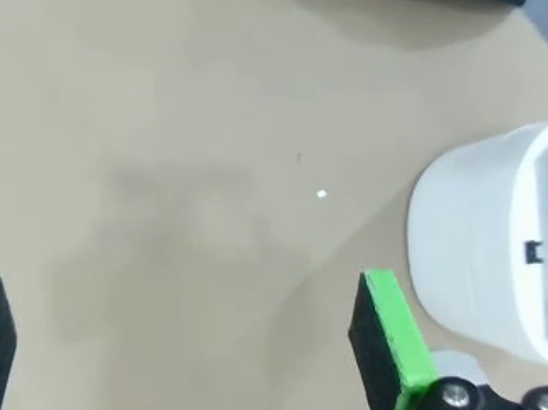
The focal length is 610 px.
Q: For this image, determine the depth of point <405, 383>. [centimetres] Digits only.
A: 11
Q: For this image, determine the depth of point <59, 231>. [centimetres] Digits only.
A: 37
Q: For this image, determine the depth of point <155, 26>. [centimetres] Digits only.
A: 38
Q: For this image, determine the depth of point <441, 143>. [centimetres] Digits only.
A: 41
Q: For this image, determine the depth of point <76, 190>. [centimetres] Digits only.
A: 37
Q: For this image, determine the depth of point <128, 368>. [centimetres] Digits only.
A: 37
